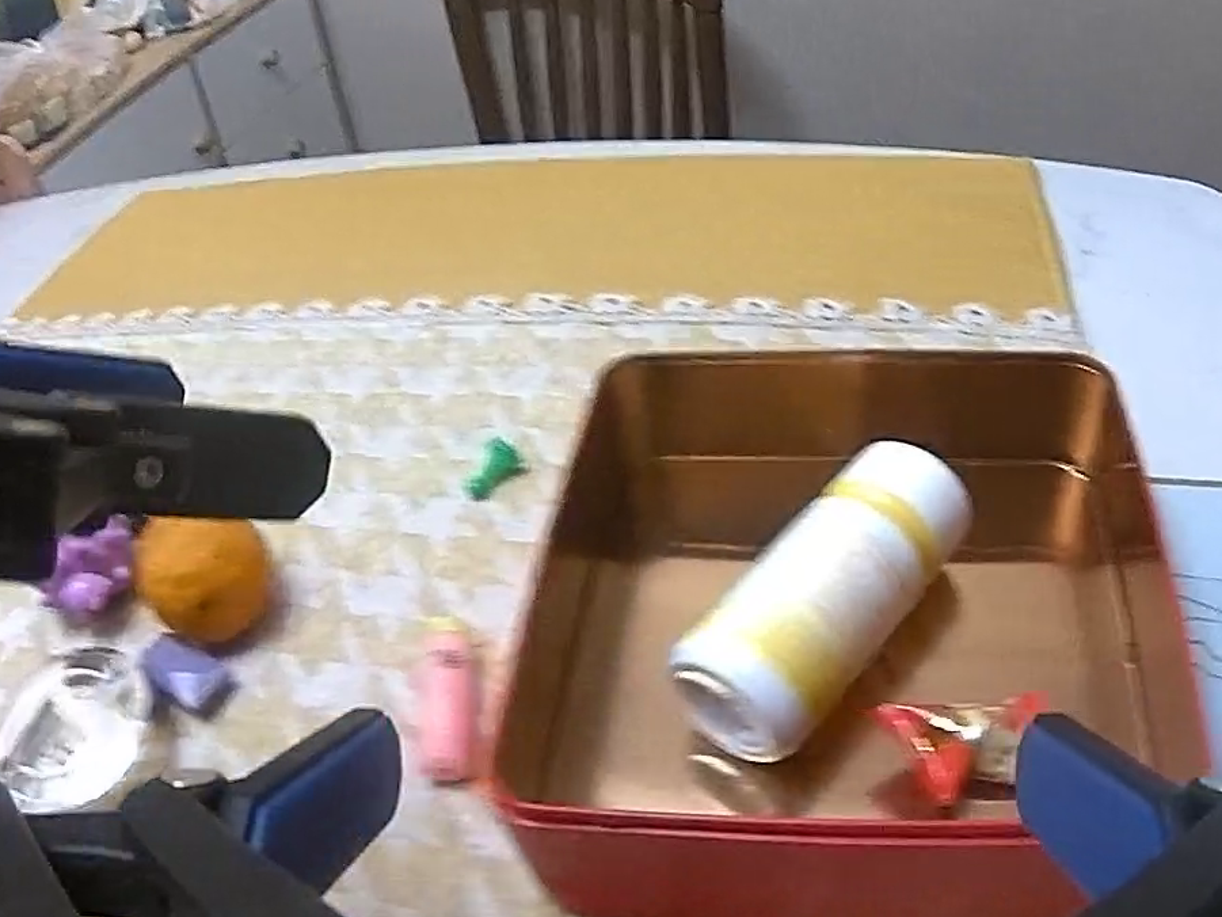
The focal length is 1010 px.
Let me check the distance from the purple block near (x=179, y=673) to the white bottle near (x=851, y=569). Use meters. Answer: Roughly 0.245 m
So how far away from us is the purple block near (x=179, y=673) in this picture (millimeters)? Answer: Roughly 332 mm
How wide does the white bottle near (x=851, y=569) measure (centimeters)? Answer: Roughly 4.5 cm
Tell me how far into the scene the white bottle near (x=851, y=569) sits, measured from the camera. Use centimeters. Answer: Roughly 29.5 cm
